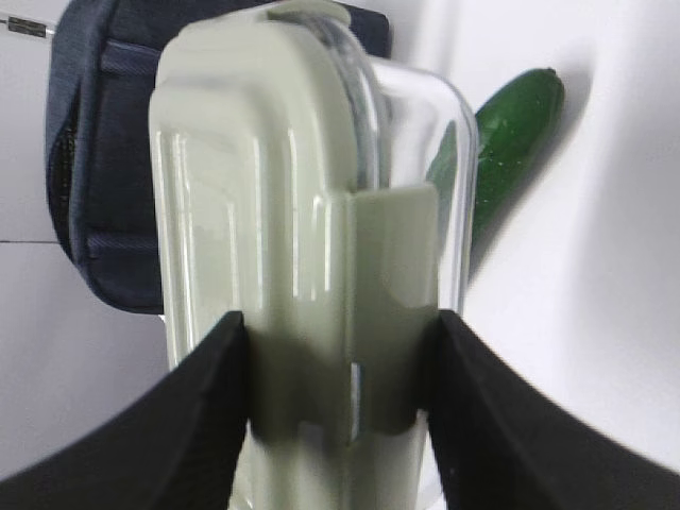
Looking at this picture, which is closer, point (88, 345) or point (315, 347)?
point (315, 347)

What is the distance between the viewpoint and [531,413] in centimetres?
7.7

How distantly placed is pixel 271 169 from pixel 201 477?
5.2 cm

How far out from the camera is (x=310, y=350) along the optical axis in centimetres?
9.7

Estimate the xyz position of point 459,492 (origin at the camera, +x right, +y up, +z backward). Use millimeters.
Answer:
(21, -45, -93)

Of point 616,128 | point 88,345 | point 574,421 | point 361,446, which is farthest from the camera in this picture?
point 88,345

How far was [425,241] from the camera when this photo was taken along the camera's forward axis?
3.97 inches

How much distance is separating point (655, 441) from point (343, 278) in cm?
20.7

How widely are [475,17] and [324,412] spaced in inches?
10.94

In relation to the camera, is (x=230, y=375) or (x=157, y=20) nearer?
(x=230, y=375)

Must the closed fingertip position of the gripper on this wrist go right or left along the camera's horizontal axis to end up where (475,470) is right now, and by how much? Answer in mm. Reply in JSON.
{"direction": "right", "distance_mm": 22}

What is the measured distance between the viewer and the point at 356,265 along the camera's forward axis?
93mm

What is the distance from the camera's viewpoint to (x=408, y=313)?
10.1 centimetres

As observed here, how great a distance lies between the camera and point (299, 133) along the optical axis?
0.094m

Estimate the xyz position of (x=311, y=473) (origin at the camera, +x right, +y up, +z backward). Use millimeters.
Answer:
(-6, -47, -104)

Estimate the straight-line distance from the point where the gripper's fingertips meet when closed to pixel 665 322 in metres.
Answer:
0.173

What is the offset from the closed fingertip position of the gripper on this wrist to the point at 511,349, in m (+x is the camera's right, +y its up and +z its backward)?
(0.094, -0.036, -0.166)

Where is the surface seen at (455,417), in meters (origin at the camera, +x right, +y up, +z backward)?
(0.020, -0.032, -0.094)

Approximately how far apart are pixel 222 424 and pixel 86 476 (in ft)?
0.097

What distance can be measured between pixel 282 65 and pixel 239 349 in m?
0.054

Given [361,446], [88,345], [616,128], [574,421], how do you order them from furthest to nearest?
[88,345]
[616,128]
[361,446]
[574,421]

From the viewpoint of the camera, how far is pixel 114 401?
0.920 meters

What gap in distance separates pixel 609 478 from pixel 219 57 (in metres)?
0.105

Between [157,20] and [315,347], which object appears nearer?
[315,347]

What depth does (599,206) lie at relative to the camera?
0.809 feet

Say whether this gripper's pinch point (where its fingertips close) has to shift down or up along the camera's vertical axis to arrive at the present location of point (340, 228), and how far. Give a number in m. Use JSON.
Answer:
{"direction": "up", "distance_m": 0.027}

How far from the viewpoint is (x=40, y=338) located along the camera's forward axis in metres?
0.831
